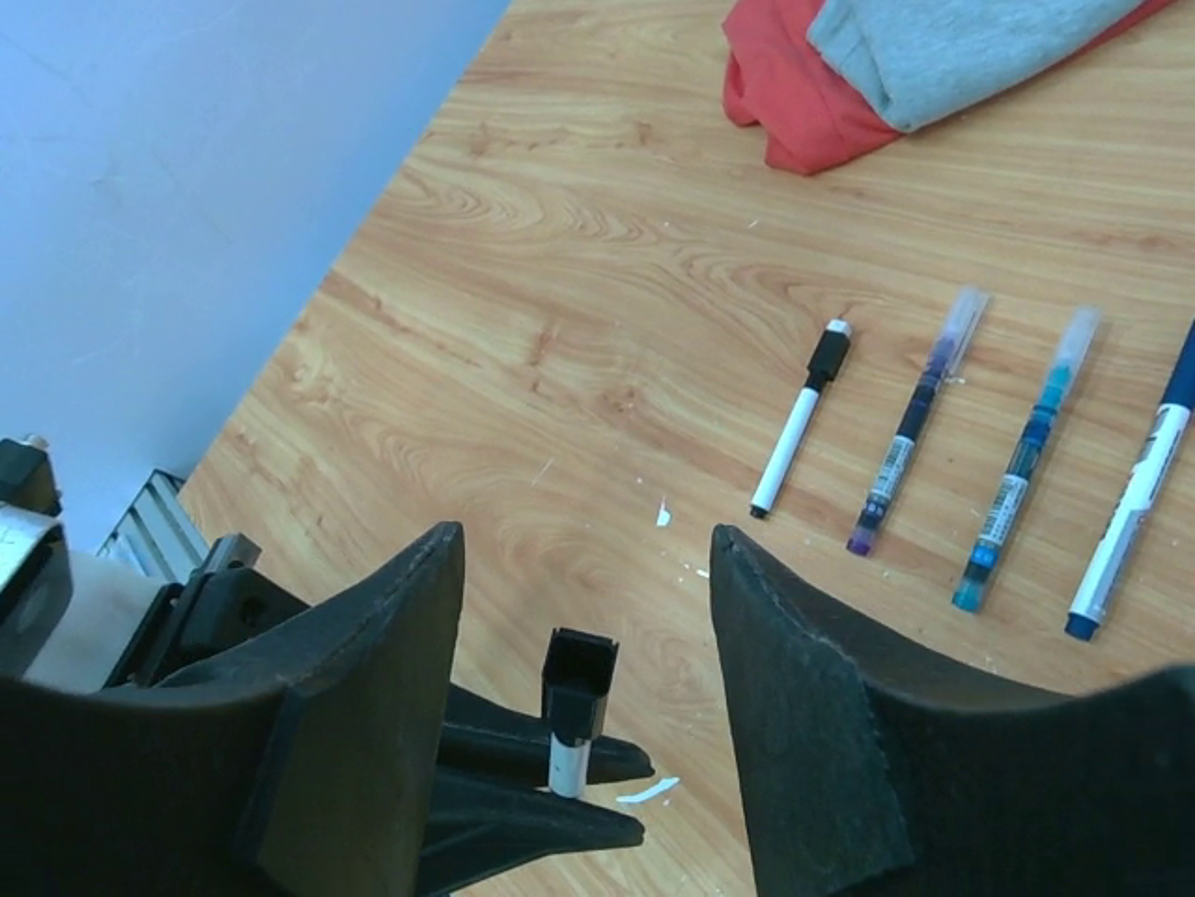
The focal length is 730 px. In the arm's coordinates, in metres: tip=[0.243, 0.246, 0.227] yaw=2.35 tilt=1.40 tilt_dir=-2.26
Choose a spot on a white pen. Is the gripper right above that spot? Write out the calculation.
White pen: pixel (824, 365)
Spot straight below the gripper: (830, 702)
Gap right in the picture ~ 0.026 m
Gap up in the picture ~ 0.159 m
Picture right, in the arm's axes = (cos(yaw), sin(yaw)) = (cos(2.35), sin(2.35)) = (-0.703, 0.711)
Picture up, in the arm's axes = (-sin(yaw), cos(yaw)) = (-0.711, -0.703)
Move = gap right * picture right + gap up * picture up = 0.026 * (-0.703, 0.711) + 0.159 * (-0.711, -0.703) = (-0.131, -0.093) m
New position = tip + move = (0.243, 0.246) + (-0.131, -0.093) = (0.112, 0.153) m
Length of the move = sqrt((-0.131)**2 + (-0.093)**2) = 0.161 m
Lined up (within 0.02 m)? 0.161 >= 0.02, so no
